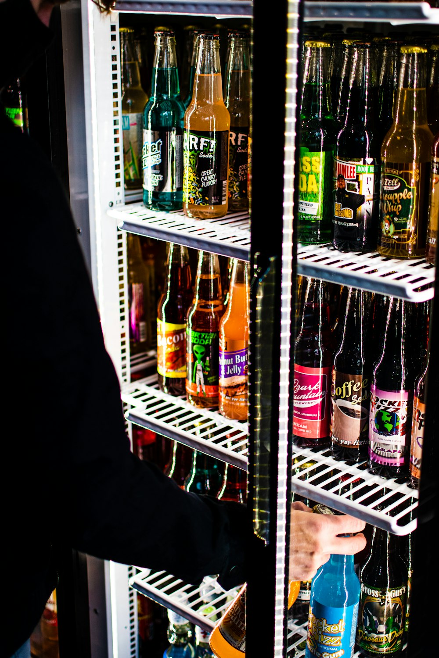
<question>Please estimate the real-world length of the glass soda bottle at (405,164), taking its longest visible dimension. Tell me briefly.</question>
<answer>It measures roughly 0.24 m.</answer>
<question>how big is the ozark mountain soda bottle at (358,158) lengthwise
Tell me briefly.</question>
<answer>Best guess, 0.24 m.</answer>
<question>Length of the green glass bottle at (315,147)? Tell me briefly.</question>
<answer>That's around 0.24 m.</answer>
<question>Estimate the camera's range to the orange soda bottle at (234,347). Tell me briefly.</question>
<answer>It's 1.48 m away.</answer>
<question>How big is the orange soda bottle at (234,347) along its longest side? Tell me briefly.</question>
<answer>That's around 0.21 m.</answer>
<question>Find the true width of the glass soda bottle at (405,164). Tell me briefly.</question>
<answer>Best guess: 0.05 m.</answer>
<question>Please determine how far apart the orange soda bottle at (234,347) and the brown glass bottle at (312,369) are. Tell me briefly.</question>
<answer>They're about 0.14 m apart.</answer>
